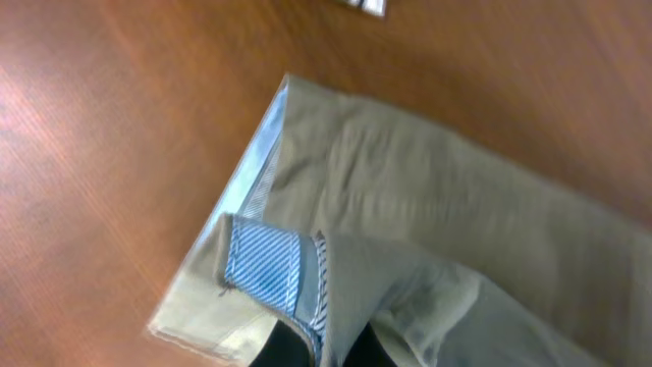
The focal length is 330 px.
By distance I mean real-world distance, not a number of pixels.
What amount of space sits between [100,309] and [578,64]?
0.448 metres

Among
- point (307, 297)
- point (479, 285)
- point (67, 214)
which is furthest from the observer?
point (479, 285)

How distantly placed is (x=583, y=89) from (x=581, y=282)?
18.2 centimetres

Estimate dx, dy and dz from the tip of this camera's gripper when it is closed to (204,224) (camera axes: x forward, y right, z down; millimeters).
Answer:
(134, -84, -6)

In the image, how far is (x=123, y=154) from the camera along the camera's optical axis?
8.74 inches

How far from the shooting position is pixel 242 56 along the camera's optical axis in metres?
0.245

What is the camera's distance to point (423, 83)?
278 millimetres

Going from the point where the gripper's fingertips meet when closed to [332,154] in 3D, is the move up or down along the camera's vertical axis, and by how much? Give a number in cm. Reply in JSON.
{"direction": "up", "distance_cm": 5.6}

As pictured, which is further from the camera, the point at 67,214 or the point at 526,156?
the point at 526,156

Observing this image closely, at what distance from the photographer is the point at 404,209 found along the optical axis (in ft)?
0.859

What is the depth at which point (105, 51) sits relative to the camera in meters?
0.225

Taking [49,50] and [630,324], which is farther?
[630,324]

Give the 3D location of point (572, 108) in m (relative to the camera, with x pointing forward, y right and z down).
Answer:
(0.310, 0.232, -0.072)

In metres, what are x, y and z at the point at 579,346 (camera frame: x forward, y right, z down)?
(0.288, 0.222, 0.142)

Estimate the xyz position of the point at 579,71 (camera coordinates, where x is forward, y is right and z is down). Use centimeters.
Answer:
(31.6, 24.3, -10.9)

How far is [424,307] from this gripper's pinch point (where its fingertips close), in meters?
0.183

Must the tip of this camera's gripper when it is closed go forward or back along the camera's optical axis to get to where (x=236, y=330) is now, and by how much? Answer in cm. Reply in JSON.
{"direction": "forward", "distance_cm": 12.9}

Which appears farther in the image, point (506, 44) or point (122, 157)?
point (506, 44)

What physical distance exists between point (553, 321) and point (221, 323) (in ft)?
0.908

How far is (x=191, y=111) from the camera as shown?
0.767 feet

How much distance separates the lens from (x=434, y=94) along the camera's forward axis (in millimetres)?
279

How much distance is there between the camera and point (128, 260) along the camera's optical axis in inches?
8.55

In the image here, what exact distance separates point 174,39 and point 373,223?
19.9 centimetres

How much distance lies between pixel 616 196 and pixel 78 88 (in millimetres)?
459

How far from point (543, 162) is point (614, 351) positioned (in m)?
0.182

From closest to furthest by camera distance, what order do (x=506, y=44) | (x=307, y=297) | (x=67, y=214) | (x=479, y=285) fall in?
(x=307, y=297) < (x=67, y=214) < (x=479, y=285) < (x=506, y=44)

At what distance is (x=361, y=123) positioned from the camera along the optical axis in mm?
259
